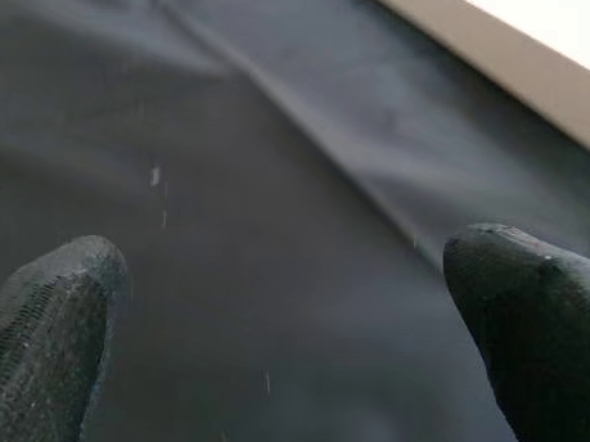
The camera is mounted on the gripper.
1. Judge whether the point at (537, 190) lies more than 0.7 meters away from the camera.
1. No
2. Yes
1. No
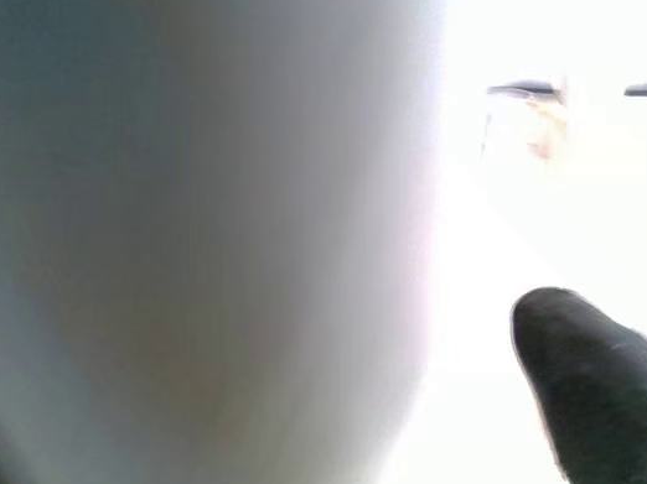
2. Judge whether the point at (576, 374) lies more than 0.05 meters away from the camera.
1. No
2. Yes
2. Yes
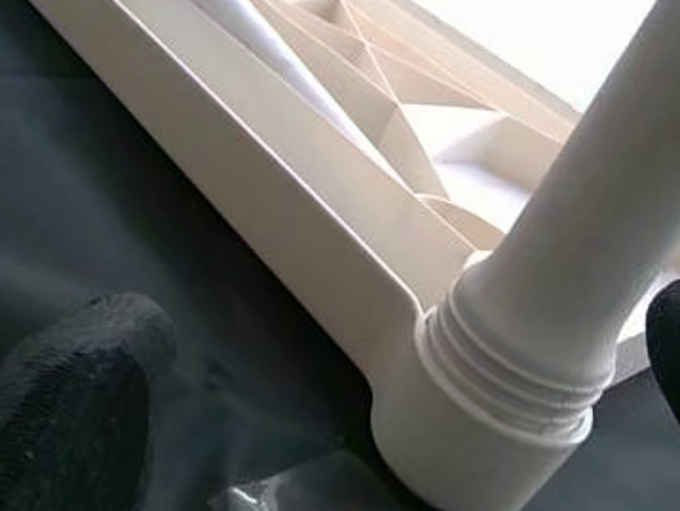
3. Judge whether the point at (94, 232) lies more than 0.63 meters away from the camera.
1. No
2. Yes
1. No
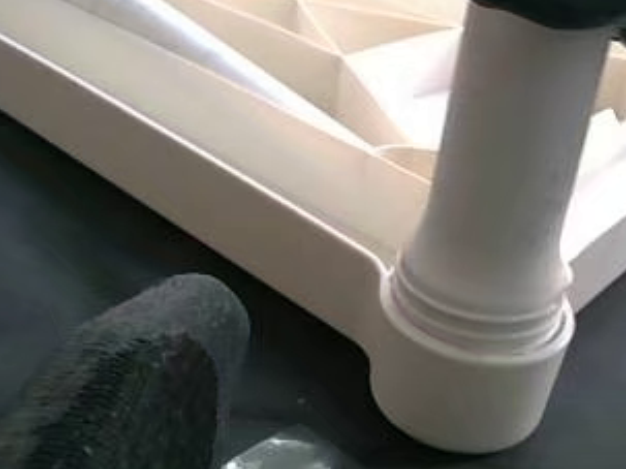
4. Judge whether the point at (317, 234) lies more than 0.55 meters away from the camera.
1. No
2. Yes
1. No
